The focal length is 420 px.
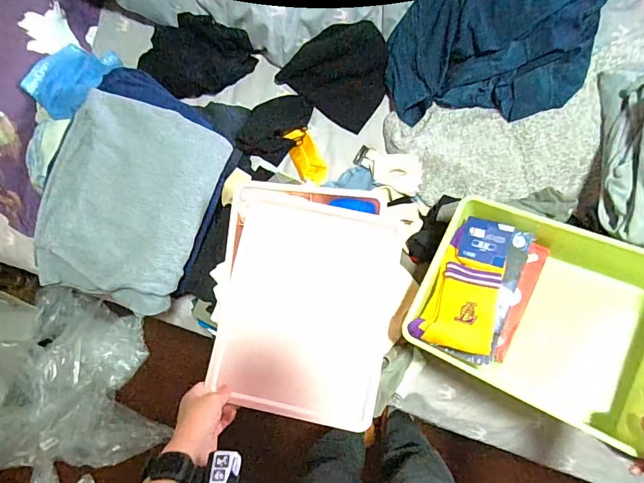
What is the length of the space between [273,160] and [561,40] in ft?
1.82

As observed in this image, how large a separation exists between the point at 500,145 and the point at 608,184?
196mm

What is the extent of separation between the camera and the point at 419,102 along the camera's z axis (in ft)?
2.57

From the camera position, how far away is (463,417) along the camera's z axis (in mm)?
766

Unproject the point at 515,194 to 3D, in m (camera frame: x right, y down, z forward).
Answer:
(0.343, -0.083, 0.740)

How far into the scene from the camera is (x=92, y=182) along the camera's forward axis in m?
0.66

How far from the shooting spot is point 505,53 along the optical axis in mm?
712

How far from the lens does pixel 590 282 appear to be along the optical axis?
643mm

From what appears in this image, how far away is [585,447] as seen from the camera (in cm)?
72.8

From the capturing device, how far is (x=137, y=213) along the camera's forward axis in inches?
25.53

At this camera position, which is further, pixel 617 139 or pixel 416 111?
pixel 416 111

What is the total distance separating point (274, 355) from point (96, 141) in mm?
446

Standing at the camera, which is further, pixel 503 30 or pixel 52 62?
pixel 52 62

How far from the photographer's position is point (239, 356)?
614 mm

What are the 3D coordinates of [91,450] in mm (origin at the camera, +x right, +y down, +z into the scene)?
(-669, 607, 1213)

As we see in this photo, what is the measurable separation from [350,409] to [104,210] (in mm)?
482

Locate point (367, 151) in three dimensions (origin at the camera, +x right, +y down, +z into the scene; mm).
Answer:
(89, -177, 823)

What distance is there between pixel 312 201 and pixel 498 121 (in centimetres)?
38.1

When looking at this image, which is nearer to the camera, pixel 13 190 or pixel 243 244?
pixel 243 244

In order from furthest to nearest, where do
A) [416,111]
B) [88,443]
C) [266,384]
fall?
[88,443], [416,111], [266,384]

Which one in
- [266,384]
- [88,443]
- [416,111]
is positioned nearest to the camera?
[266,384]

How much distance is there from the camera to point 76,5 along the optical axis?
87.8 centimetres

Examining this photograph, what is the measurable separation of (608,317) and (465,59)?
0.48 metres
